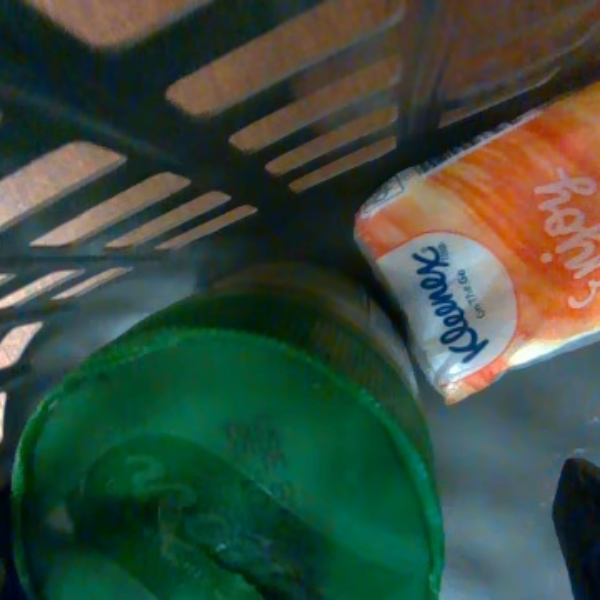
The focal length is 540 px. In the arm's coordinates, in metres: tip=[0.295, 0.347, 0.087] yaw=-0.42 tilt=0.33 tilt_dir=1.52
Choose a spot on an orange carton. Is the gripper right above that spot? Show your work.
Orange carton: at (560, 232)
Spot straight below the gripper: (299, 492)
Offset right in the picture ≈ 0.052 m
Offset up in the picture ≈ 0.045 m
Picture right, in the arm's axes = (cos(yaw), sin(yaw)) = (cos(-0.42), sin(-0.42)) = (0.913, -0.408)
Picture up, in the arm's axes = (-sin(yaw), cos(yaw)) = (0.408, 0.913)
Move = offset right · picture right + offset up · picture up = 0.052 · (0.913, -0.408) + 0.045 · (0.408, 0.913) = (0.066, 0.020) m
Goal = tip + move = (0.295, 0.347) + (0.066, 0.020) = (0.361, 0.367) m
Distance to move = √(0.066² + 0.020²) = 0.069 m
Lined up (within 0.02 m)? 0.069 ≥ 0.02, so no
